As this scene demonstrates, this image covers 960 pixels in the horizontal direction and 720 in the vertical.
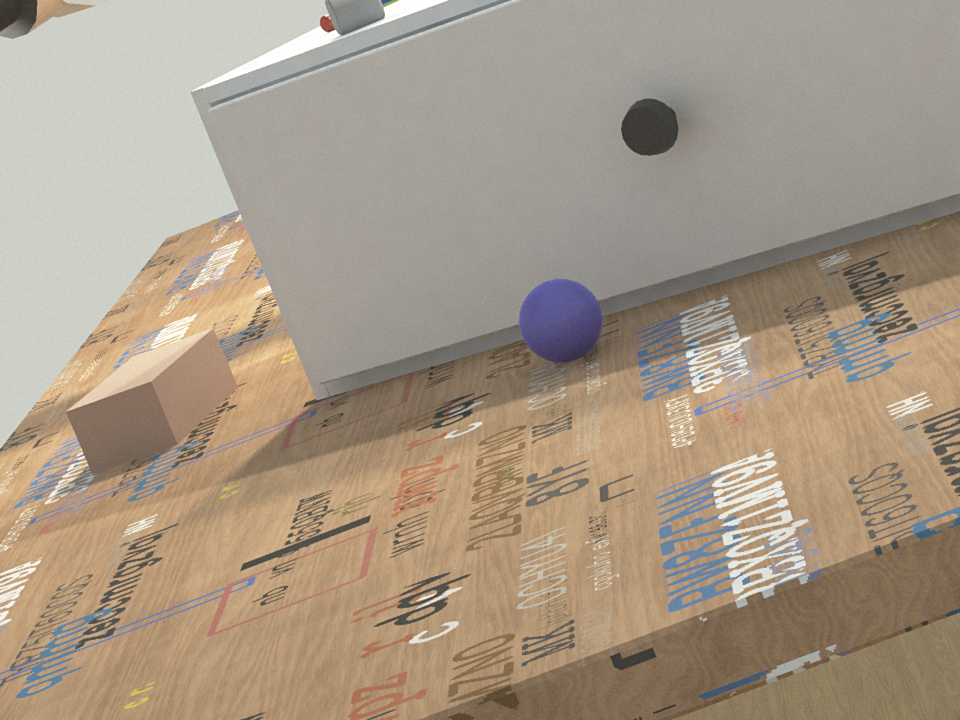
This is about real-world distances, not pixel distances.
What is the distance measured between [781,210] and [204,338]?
0.425m

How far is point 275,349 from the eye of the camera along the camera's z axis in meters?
2.039

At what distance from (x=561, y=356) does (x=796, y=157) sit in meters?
0.147

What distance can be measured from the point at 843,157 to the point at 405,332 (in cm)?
26.4

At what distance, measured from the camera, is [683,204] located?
65.00 inches

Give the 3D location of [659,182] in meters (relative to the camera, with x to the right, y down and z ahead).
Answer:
(0.087, -0.086, 1.653)

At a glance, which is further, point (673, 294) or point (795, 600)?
point (673, 294)

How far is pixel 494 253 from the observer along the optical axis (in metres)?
1.706

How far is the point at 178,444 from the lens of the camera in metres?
1.832

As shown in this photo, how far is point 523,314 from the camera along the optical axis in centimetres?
160.5

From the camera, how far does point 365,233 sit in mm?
1735

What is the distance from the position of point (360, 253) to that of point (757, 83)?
24.3 centimetres

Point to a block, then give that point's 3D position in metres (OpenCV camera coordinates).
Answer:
(152, 401), at (-0.176, 0.022, 1.830)

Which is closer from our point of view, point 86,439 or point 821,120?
point 821,120

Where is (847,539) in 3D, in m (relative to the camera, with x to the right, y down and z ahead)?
(0.120, 0.058, 1.108)

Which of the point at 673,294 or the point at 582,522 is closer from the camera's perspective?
the point at 582,522

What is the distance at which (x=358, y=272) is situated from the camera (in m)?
1.745

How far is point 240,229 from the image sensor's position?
2787 mm
